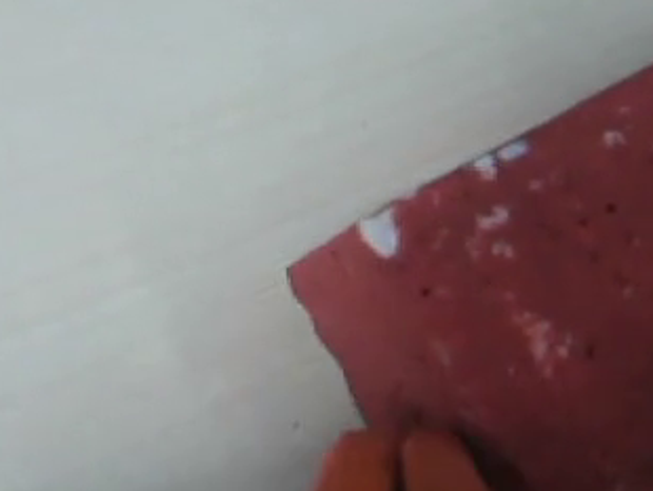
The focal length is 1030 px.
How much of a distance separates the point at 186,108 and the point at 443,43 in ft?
0.146

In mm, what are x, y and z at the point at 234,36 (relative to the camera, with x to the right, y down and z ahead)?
(-14, -33, 163)

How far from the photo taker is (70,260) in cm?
15.3

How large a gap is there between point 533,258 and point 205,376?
0.190 ft

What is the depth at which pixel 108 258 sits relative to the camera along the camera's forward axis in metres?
0.154

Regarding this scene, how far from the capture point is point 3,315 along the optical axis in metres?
0.149

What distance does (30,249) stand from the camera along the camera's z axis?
0.152 metres

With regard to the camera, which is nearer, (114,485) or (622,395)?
(622,395)

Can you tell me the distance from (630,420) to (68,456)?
78mm

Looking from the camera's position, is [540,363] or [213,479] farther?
[213,479]

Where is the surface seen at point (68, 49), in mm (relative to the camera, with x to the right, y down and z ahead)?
(-38, -29, 158)

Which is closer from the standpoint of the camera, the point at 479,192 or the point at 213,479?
the point at 479,192

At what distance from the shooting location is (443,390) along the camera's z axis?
11.7 cm

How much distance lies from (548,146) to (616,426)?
0.033 meters

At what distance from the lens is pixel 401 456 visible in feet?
0.353

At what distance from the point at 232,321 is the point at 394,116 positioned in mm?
43

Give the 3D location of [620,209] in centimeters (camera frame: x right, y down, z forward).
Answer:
(3.5, -0.4, 12.0)

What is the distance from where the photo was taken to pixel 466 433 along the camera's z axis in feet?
0.382

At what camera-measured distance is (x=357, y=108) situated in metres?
0.167

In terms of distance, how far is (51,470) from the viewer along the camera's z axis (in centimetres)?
14.7
